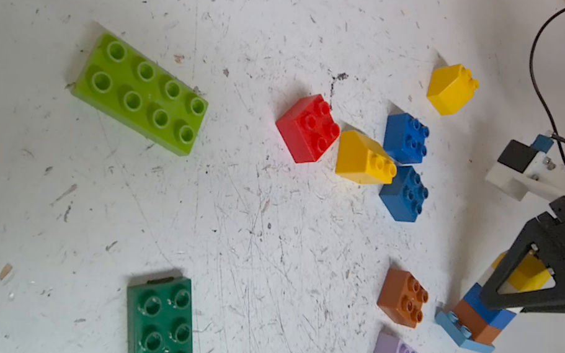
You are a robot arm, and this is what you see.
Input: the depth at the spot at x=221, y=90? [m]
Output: 0.246 m
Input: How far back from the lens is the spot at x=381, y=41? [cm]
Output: 35.6 cm
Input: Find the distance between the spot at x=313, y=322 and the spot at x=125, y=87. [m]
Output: 0.192 m
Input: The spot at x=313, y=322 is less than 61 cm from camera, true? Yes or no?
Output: yes
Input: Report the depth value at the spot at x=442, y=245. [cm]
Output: 41.2 cm
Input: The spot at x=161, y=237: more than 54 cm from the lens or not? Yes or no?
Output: no
